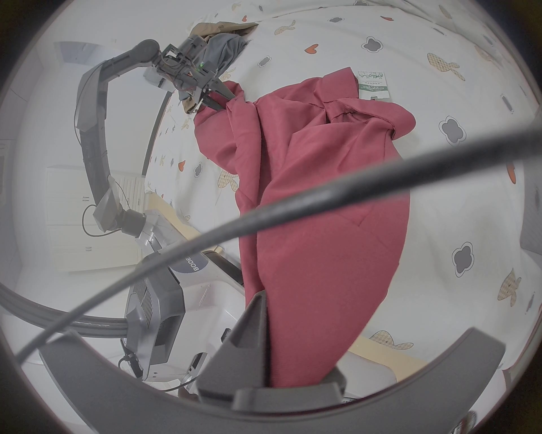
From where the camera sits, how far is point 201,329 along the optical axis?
18.8 cm

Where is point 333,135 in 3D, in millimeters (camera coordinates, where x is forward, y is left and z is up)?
(122, -60, 78)

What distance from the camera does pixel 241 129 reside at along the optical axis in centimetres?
19.0

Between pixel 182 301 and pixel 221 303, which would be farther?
pixel 221 303

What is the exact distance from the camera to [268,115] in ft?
0.60

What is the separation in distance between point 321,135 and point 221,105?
340mm

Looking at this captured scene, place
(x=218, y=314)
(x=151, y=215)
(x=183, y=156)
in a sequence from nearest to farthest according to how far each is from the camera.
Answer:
(x=218, y=314) → (x=151, y=215) → (x=183, y=156)

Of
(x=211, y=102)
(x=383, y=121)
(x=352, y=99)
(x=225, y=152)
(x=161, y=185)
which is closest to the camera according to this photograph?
(x=383, y=121)

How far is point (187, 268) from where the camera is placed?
22.6 centimetres

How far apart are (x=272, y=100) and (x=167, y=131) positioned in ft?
2.64

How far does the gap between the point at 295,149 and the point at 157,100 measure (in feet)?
11.51

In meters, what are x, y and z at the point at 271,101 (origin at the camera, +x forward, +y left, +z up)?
(0.181, -0.001, 0.169)

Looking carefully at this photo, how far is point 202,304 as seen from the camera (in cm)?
19.3

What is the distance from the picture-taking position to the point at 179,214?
1.589ft

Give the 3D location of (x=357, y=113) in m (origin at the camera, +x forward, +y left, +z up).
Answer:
(0.147, -0.112, 0.133)

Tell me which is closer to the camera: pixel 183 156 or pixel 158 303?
pixel 158 303

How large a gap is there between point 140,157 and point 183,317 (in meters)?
3.21

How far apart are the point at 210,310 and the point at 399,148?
373mm

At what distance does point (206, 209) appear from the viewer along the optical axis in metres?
0.38

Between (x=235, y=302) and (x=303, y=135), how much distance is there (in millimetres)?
239

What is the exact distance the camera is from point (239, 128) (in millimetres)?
193

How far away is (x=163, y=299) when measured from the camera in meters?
0.15

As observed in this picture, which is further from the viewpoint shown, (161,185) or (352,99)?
(161,185)
